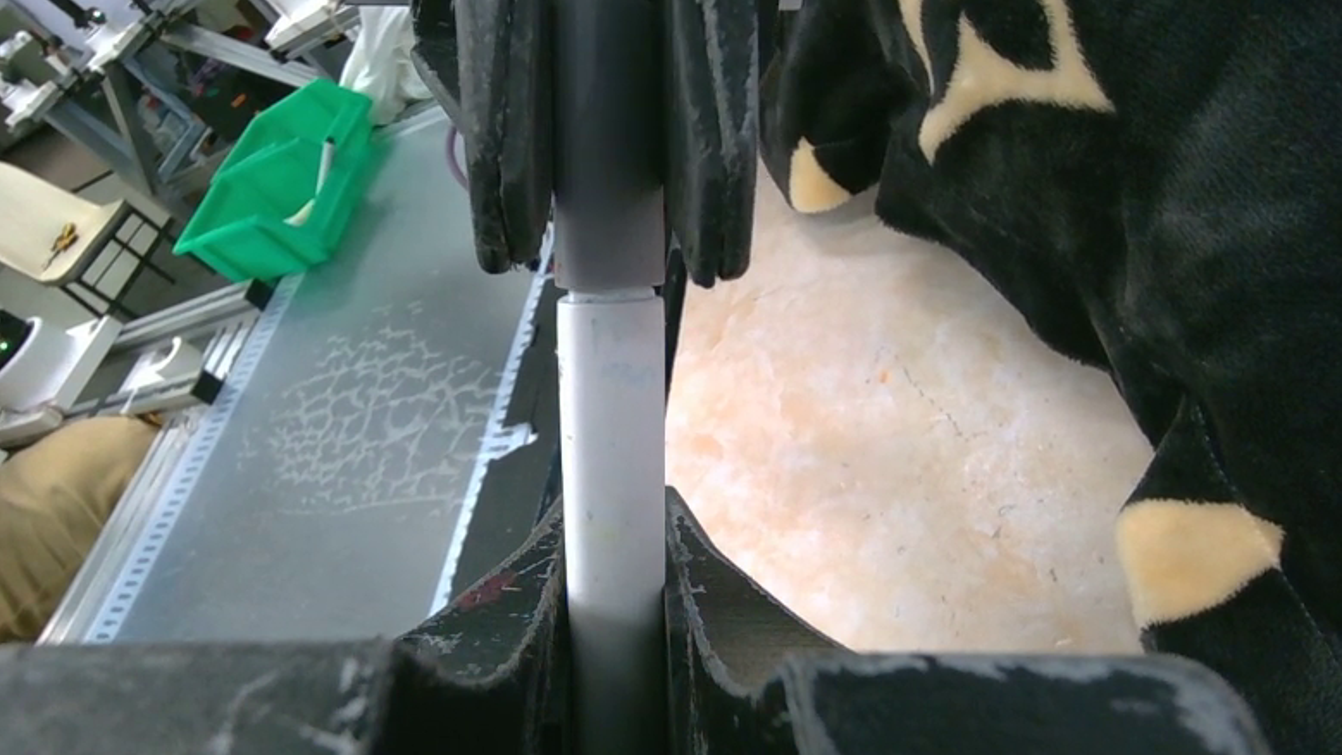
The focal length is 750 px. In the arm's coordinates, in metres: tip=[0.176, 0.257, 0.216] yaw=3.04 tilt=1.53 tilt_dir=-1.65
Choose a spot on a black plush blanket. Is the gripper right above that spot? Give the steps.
Black plush blanket: at (1108, 133)
Going straight down, the gripper lands at: (867, 738)
Error right in the picture ~ 0.134 m
Error up in the picture ~ 0.134 m
Picture right, in the arm's axes = (cos(yaw), sin(yaw)) = (cos(3.04), sin(3.04)) = (-0.995, 0.101)
Picture up, in the arm's axes = (-sin(yaw), cos(yaw)) = (-0.101, -0.995)
Move = error right * picture right + error up * picture up = 0.134 * (-0.995, 0.101) + 0.134 * (-0.101, -0.995) = (-0.147, -0.120) m
Goal = tip + move = (0.176, 0.257) + (-0.147, -0.120) = (0.029, 0.137) m
Distance to move = sqrt((-0.147)**2 + (-0.120)**2) = 0.190 m
Lined up (within 0.02 m)? 0.190 >= 0.02, so no
